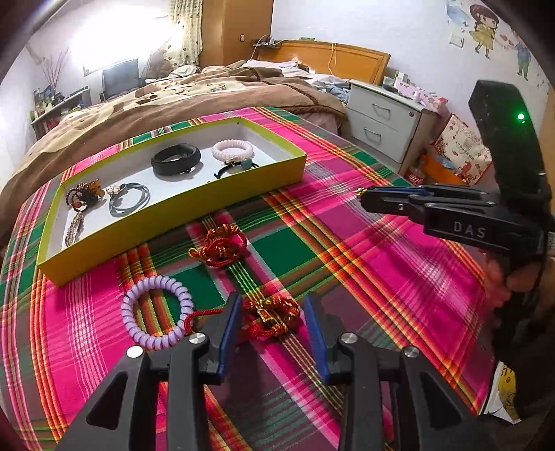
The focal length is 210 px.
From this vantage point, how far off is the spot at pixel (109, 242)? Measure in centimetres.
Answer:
13.0 centimetres
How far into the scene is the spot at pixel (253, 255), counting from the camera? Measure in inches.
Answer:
6.3 inches
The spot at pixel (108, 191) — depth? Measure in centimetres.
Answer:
17.1 centimetres
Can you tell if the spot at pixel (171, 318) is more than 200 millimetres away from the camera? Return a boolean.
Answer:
false
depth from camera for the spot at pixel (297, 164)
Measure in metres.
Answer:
0.204 metres
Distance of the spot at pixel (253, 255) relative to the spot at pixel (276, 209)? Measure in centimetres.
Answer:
5.6 centimetres
